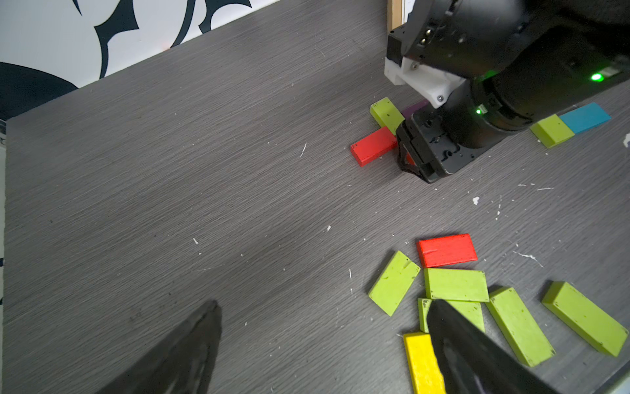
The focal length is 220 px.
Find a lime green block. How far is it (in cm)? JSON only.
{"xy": [530, 345], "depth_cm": 21.4}
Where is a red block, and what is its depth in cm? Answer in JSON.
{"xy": [445, 251], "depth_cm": 25.2}
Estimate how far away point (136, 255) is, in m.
0.29
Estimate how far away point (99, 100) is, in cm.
40.8
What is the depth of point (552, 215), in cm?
26.8
